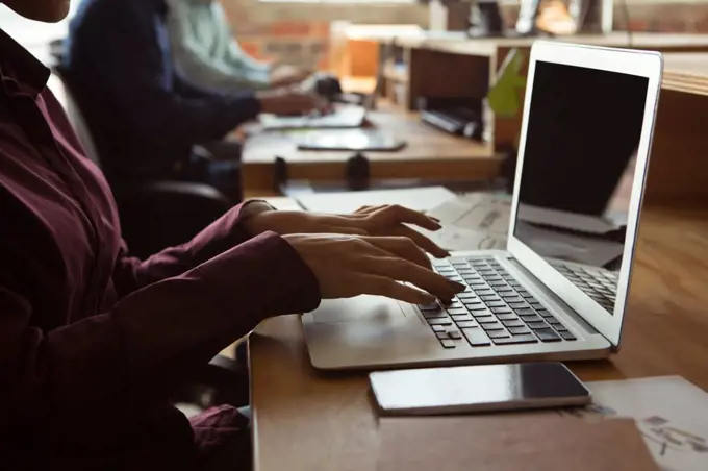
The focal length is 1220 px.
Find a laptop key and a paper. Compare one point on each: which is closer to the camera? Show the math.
Laptop key: at (516, 340), depth ≈ 94.4 cm
Paper: at (376, 199), depth ≈ 140.8 cm
Comparison: 94.4 < 140.8
Answer: laptop key
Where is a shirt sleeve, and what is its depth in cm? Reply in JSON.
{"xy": [181, 253], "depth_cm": 114.1}
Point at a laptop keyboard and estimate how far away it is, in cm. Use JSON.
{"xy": [490, 310], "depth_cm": 100.1}
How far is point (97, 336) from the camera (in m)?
0.876
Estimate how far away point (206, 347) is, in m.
0.897
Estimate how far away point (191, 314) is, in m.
0.893
